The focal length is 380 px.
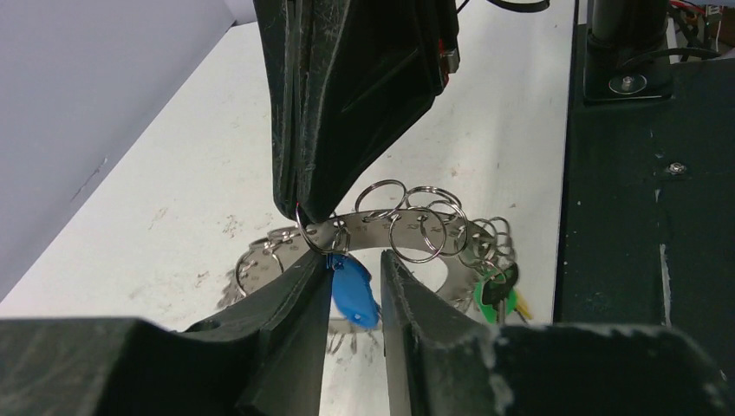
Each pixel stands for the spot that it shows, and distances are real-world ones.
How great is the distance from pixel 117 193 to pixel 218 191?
0.23 metres

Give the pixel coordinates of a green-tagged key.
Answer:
[496,284]

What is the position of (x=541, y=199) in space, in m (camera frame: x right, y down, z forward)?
(0.153, -0.011, 0.325)

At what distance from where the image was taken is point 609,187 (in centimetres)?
30.8

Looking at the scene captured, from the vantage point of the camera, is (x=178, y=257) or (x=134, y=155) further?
(x=134, y=155)

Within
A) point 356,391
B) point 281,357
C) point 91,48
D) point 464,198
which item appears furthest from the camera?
point 91,48

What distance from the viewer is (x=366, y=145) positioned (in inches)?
5.59

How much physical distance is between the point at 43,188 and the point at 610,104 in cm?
79.9

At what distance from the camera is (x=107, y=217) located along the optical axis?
56.9 centimetres

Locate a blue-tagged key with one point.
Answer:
(354, 295)

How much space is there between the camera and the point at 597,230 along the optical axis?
0.29 m

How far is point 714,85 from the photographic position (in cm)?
32.6

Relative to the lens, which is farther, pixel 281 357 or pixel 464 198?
pixel 464 198

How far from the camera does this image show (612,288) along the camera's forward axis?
0.866 feet

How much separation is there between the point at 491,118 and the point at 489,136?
0.03 m

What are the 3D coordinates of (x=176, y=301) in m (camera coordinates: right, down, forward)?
(-0.209, 0.097, 0.411)

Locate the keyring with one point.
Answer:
(374,232)

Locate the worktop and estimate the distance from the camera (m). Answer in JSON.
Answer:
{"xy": [173, 217], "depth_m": 0.505}

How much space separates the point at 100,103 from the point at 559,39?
74.3 centimetres

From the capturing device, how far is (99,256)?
51.6 centimetres

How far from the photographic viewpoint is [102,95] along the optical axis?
2.195 feet
